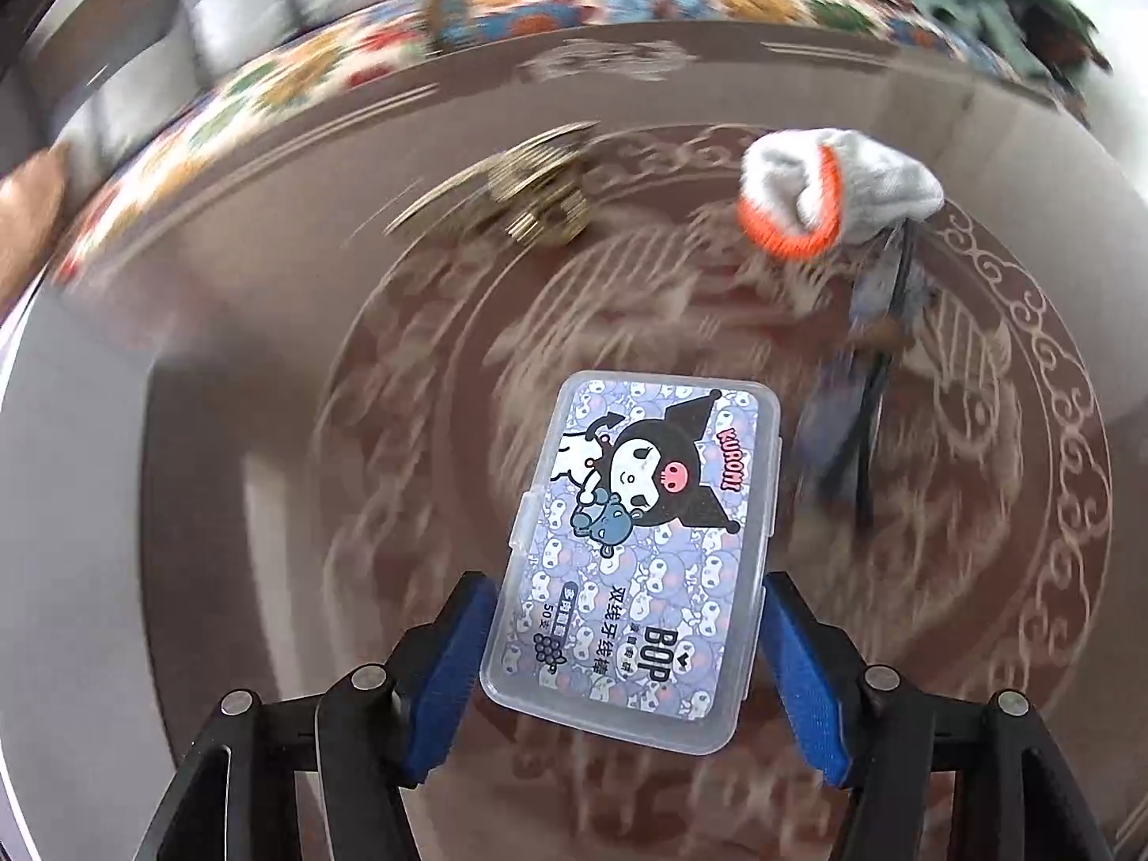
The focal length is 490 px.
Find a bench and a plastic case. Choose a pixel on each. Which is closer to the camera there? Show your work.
Bench: at (238, 398), depth ≈ 17.3 cm
Plastic case: at (634, 556), depth ≈ 10.6 cm
Compare the depths: 10.6 < 17.3
Answer: plastic case
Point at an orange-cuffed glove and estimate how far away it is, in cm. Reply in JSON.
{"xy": [839, 188], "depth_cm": 13.8}
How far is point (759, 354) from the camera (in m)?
0.172
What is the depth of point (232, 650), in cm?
13.6
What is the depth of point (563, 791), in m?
0.124
